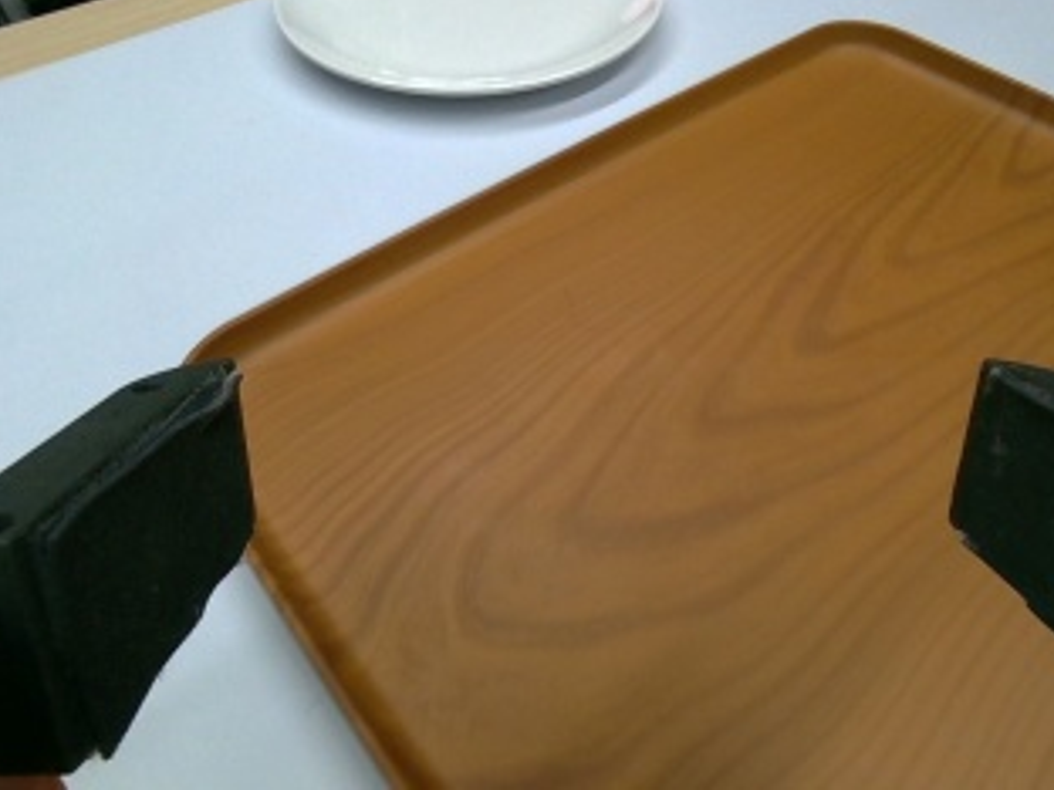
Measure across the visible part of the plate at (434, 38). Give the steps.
Physical size: about 17.7 cm
Opposite edges: (285, 37), (643, 37)
Size in the image = 643 - 285 = 358 px
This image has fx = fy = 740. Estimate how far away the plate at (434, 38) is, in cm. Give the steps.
Distance from the camera = focal length * physical size / size in the image = 740 * 17.7 / 358 = 36.6 cm
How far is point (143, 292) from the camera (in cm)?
26.7
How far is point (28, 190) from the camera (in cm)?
30.1
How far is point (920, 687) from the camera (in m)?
0.185
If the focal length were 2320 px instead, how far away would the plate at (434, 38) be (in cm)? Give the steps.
Distance from the camera = focal length * physical size / size in the image = 2320 * 17.7 / 358 = 114.7 cm
